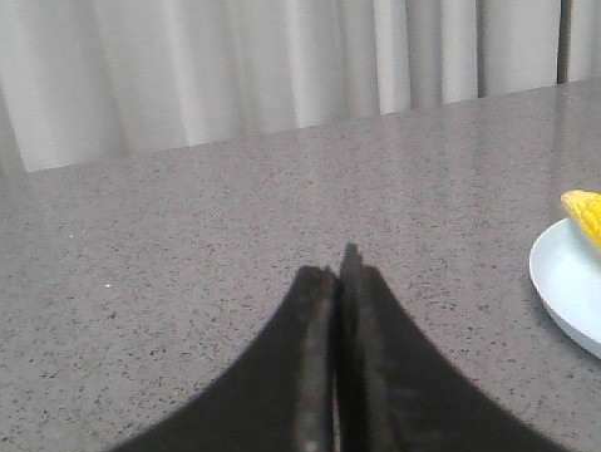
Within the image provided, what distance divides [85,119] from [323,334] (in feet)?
2.25

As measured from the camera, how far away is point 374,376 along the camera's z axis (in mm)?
82

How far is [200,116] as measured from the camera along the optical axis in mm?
725

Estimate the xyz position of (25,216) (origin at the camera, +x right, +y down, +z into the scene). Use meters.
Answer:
(-0.263, -0.010, 0.616)

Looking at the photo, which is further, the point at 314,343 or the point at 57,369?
the point at 57,369

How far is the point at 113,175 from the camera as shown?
2.248ft

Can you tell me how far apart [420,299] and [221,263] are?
0.538 feet

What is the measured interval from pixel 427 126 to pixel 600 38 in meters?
0.29

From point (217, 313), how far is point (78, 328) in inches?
3.75

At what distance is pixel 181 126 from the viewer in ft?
2.40

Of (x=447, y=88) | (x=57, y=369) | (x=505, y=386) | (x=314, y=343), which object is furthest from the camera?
(x=447, y=88)

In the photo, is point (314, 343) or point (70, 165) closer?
point (314, 343)

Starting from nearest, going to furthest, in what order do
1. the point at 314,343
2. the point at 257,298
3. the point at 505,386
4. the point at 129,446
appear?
the point at 129,446 → the point at 314,343 → the point at 505,386 → the point at 257,298

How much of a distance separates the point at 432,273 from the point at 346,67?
386mm

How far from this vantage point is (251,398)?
75 mm

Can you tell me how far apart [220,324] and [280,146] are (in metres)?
0.33

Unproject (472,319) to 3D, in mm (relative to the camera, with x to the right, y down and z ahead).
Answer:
(109, 59, 392)

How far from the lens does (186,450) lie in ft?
0.21

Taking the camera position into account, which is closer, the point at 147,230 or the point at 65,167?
the point at 147,230

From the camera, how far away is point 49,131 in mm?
700

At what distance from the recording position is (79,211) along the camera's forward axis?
0.61m

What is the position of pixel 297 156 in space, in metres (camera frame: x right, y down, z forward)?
(-0.003, -0.077, 0.674)

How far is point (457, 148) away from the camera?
63.8 cm
